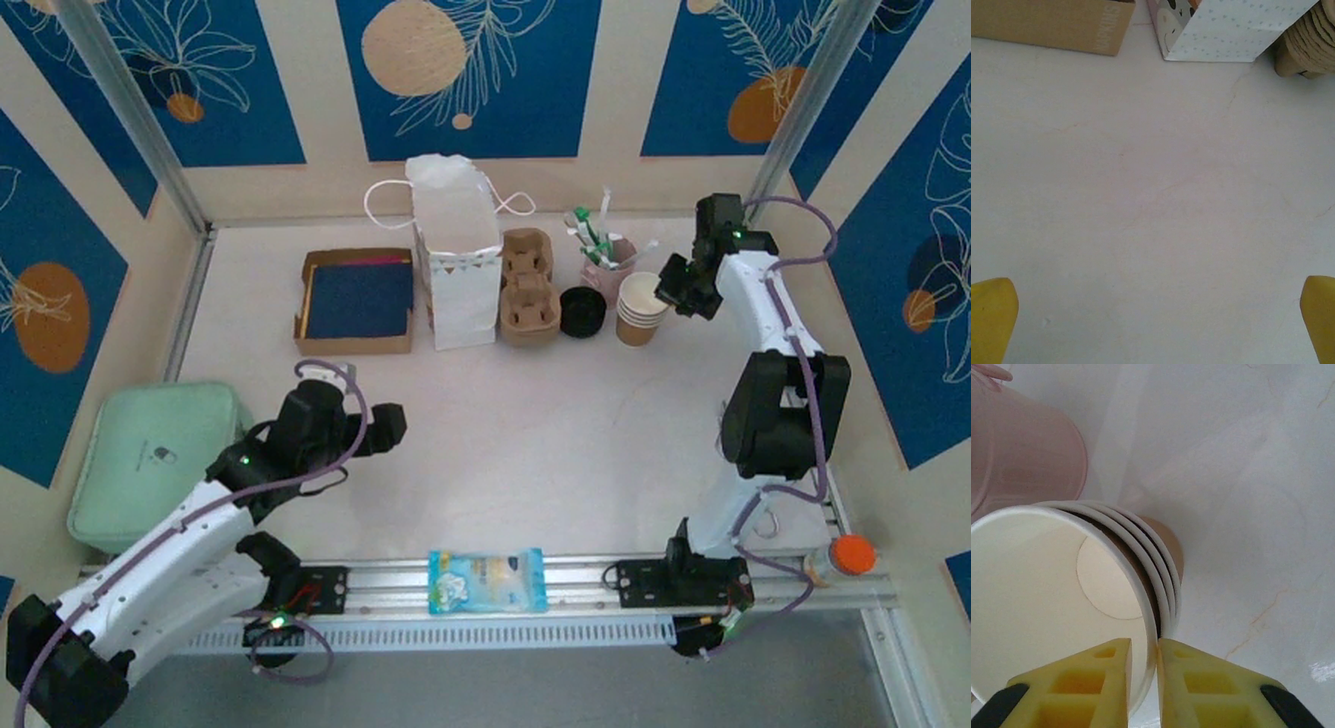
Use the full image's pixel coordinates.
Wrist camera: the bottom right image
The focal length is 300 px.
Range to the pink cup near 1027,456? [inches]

6.3 inches

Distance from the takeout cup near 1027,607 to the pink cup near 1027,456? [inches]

3.2 inches

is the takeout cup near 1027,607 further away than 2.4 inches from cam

Yes

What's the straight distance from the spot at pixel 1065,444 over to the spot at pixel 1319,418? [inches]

6.4 inches

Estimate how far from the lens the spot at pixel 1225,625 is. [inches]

8.8 inches

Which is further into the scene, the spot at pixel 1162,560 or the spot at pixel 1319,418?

The spot at pixel 1319,418

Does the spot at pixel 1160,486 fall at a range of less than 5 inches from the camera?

No

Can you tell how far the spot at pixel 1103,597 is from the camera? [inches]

7.2 inches

